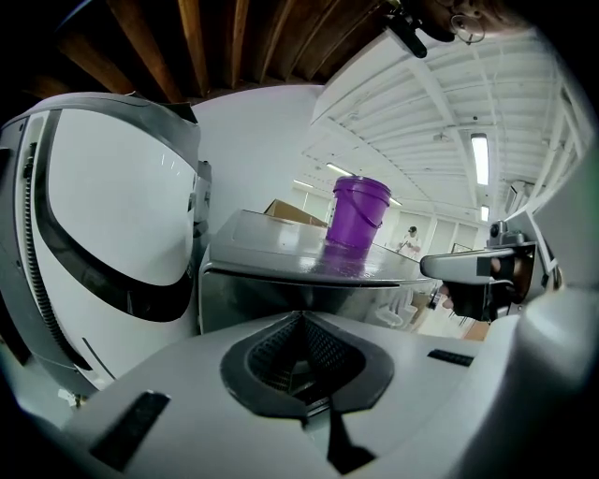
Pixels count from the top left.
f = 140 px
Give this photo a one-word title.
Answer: Workspace
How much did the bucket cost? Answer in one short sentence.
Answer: The photo can't tell us what the bucket cost.
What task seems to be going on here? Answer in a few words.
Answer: Possibly handling a bucket
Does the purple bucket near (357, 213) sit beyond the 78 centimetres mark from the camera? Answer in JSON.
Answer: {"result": false}
